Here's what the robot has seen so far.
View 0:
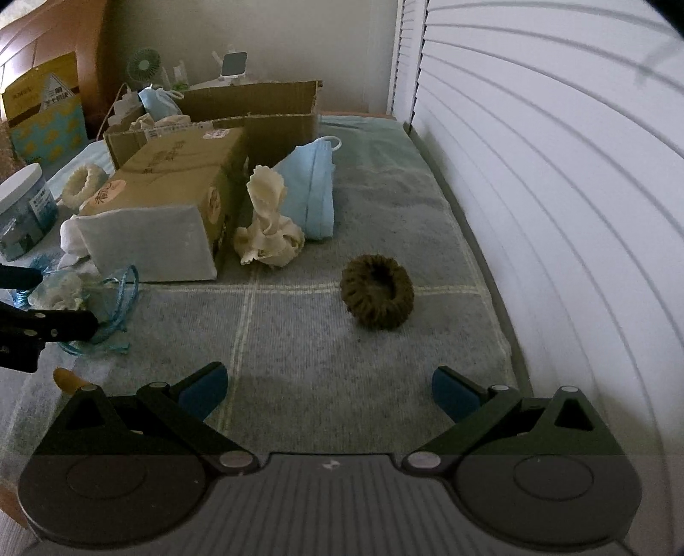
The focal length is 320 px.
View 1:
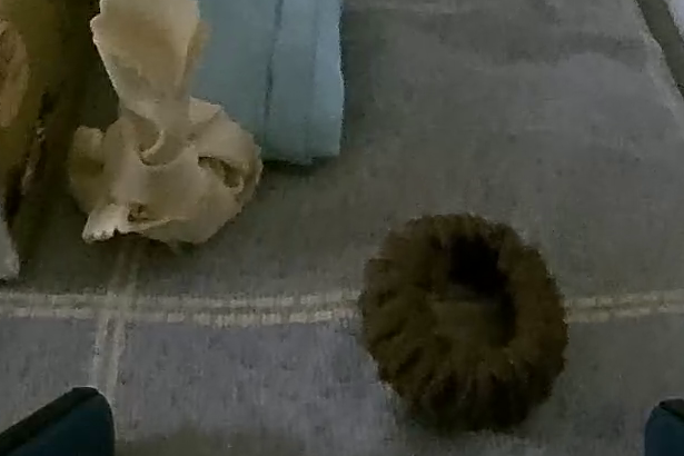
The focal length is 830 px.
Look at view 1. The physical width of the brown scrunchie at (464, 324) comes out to 1.6 inches.
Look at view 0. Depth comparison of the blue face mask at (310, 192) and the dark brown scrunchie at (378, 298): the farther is the blue face mask.
